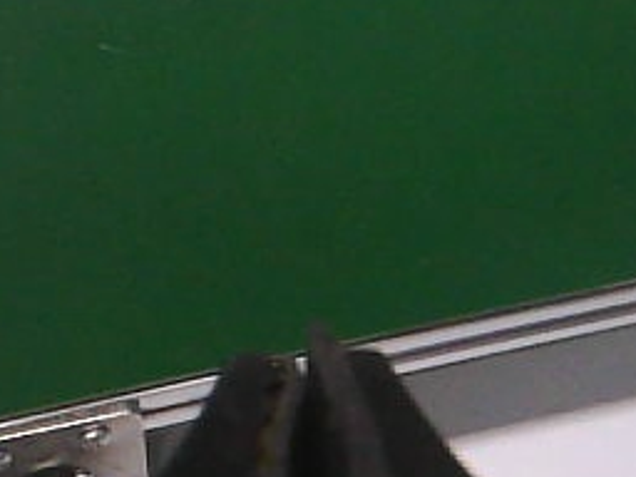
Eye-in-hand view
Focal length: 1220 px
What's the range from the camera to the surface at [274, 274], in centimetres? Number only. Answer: 32.6
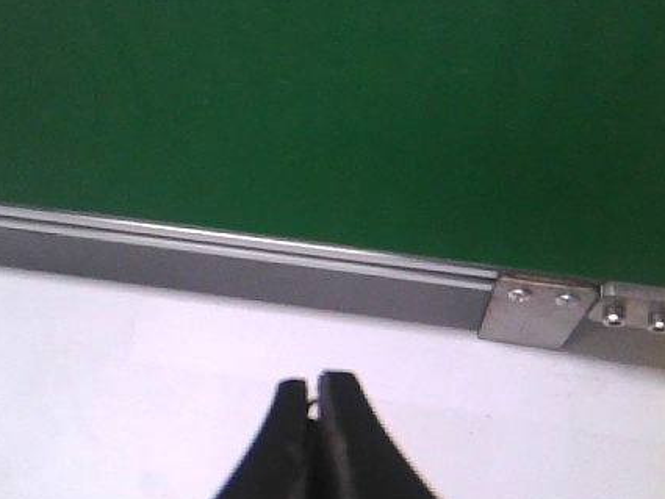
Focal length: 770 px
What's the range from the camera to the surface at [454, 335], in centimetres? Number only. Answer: 32.9
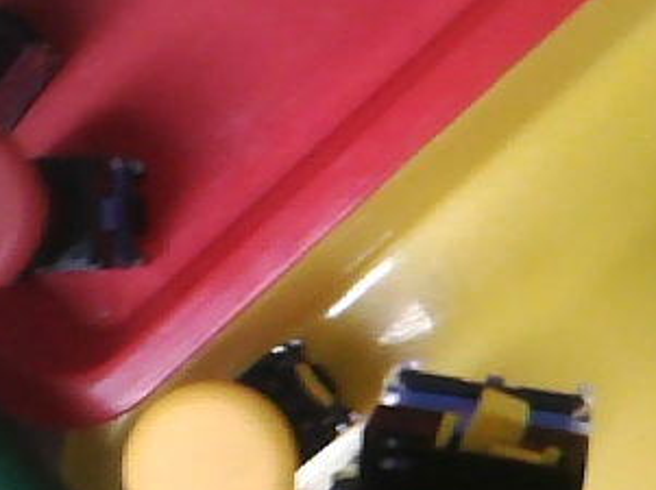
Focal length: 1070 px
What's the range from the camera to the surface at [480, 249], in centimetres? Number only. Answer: 29.7
